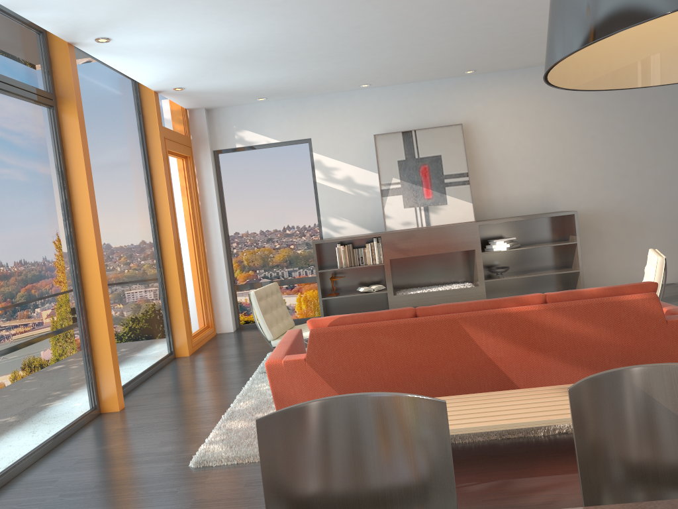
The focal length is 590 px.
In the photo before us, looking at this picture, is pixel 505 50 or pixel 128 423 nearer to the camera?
pixel 128 423

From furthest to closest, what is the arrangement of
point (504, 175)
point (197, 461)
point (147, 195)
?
point (504, 175) → point (147, 195) → point (197, 461)

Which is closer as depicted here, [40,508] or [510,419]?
[510,419]

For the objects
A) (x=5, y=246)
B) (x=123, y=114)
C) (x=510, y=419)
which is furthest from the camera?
(x=123, y=114)

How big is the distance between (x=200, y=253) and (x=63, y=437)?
3882 mm

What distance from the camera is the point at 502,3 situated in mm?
5216

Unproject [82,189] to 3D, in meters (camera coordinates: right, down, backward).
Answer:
(-2.17, -0.50, -4.96)

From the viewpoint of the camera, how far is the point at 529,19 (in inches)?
228

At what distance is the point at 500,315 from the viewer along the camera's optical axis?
3.38 meters

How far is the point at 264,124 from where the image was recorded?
8.23 metres

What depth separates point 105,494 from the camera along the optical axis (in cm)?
342

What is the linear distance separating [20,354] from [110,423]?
101 centimetres

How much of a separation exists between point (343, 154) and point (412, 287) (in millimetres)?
2108

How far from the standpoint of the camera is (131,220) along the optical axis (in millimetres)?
6258

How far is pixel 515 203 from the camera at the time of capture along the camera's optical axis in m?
8.12

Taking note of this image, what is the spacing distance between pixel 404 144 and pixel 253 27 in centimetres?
337

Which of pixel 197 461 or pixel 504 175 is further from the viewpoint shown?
pixel 504 175

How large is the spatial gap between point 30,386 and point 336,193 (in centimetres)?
492

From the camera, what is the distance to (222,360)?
658cm

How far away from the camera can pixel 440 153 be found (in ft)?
26.0

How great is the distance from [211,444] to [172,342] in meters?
3.26

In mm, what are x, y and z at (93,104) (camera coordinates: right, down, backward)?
(-2372, -1397, -5663)

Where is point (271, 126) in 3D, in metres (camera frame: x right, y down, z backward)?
(-0.95, -1.72, -8.23)
